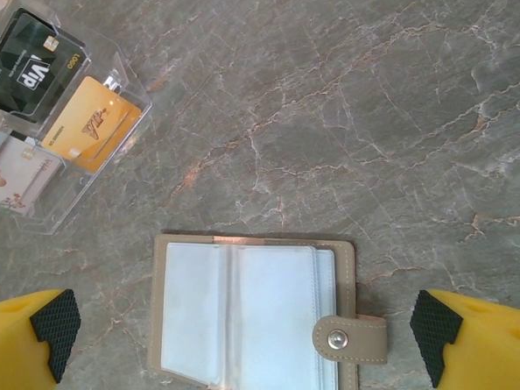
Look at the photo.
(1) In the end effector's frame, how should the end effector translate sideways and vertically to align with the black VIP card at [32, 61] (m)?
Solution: 0.18 meters to the left / 0.03 meters up
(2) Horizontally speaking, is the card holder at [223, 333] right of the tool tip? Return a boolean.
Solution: False
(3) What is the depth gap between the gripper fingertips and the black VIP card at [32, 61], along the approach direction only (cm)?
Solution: 24 centimeters
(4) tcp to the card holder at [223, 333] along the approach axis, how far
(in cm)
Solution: 9 centimeters
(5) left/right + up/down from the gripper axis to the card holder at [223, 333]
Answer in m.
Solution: 0.01 meters to the left / 0.12 meters down
